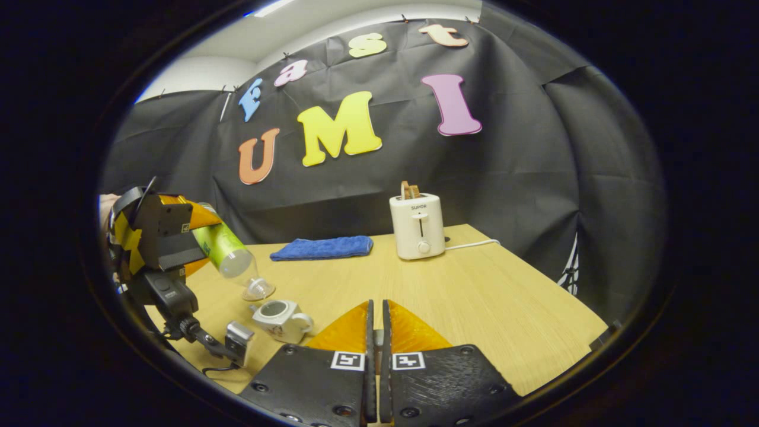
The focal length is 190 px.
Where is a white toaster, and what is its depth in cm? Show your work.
Pixel: (417, 226)
Edge pixels: (393, 229), (442, 222)
Apparent span = sqrt((442 - 393)**2 + (229 - 222)**2) = 49 px
Real span ~ 12.2 cm
Distance = focal length * real span / apparent span = 190 * 12.2 / 49 = 47.3 cm
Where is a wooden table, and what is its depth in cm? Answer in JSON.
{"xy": [474, 296], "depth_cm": 25.7}
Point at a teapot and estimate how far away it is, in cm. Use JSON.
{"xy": [278, 319], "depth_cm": 17.5}
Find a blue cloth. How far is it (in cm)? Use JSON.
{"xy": [323, 247], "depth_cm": 59.8}
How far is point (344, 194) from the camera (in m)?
0.709
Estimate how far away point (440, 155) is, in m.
0.592
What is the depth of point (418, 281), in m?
0.350
